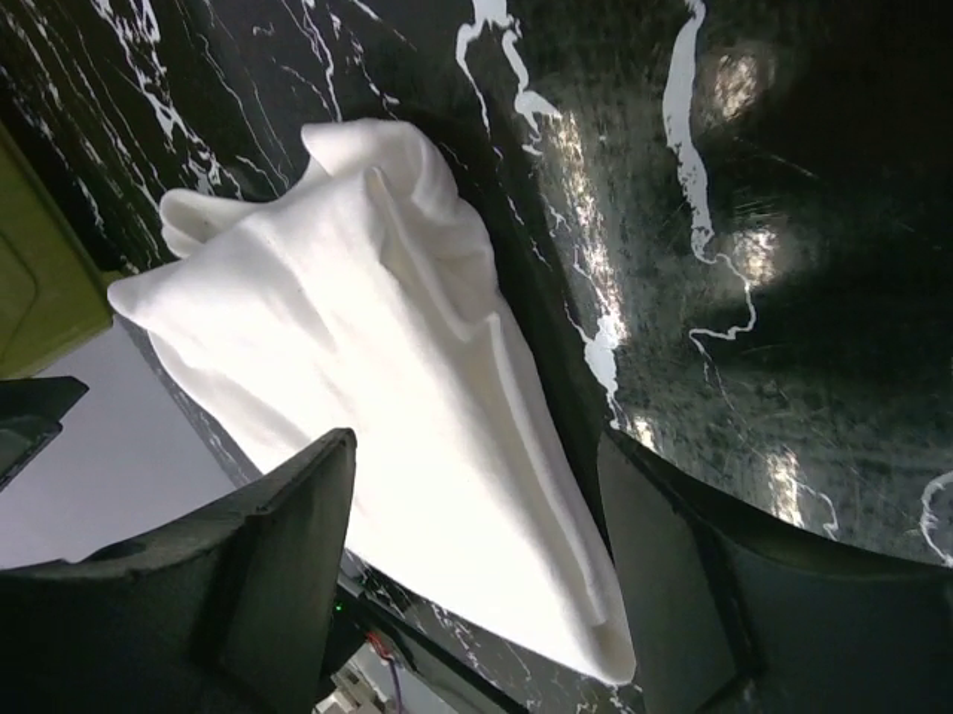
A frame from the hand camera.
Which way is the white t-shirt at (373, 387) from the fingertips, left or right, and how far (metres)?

Around 0.036 metres to the left.

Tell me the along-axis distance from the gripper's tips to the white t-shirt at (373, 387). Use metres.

Approx. 0.043 metres.

